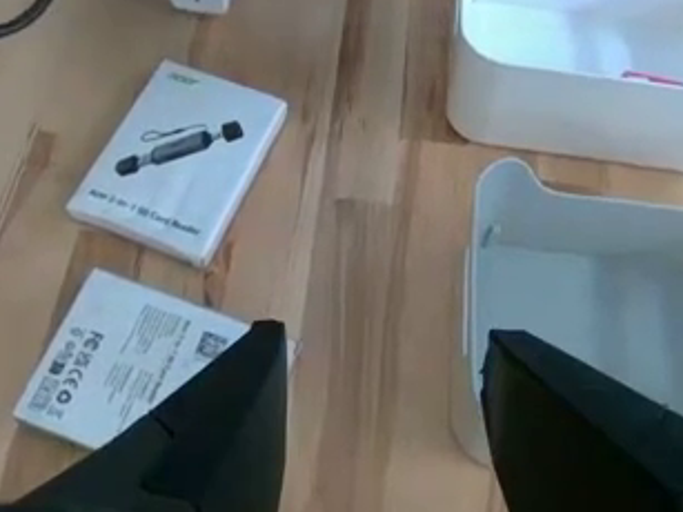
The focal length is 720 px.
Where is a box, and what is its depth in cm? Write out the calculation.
Position in the image: (174, 168)
Edges: (118, 127), (244, 194)
Size in pixels = √((244 - 118)² + (194 - 127)²) = 143 px
Real size ≈ 8.6 cm
Depth = focal length · real size / size in pixels = 720 · 8.6 / 143 = 43.3 cm
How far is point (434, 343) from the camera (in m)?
0.382
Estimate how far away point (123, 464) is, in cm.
6.4
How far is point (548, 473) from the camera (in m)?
0.080
